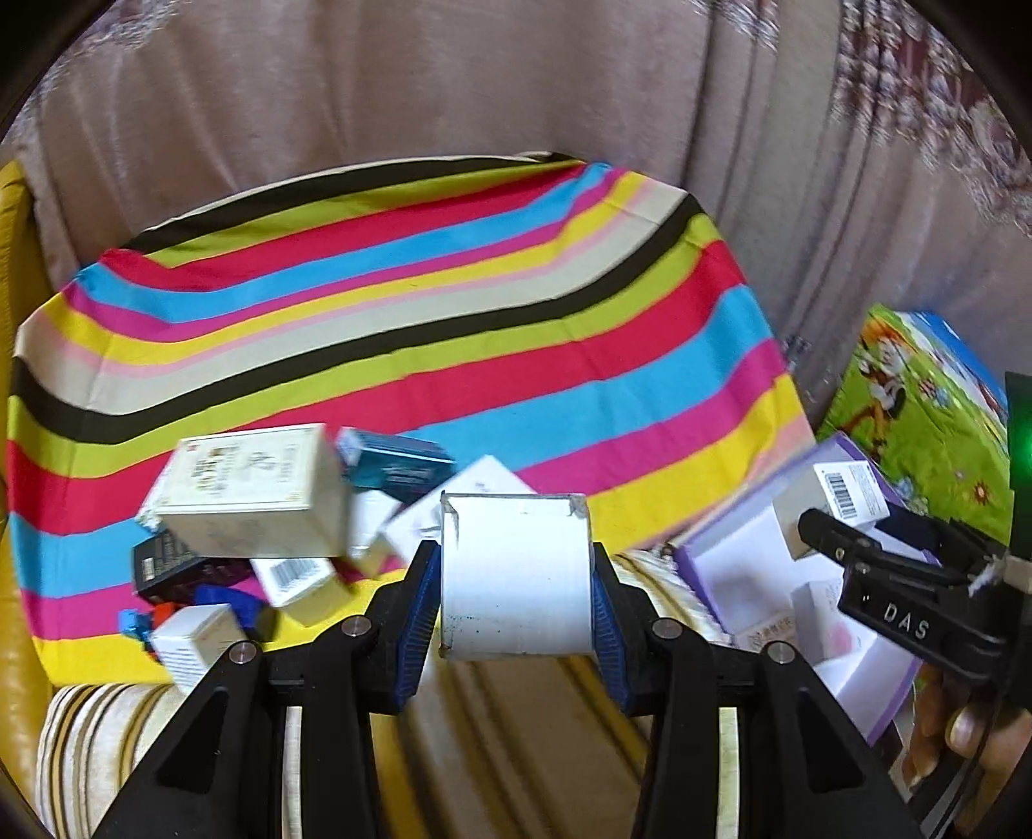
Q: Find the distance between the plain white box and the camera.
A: 10.3 cm
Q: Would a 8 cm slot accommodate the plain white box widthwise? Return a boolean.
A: true
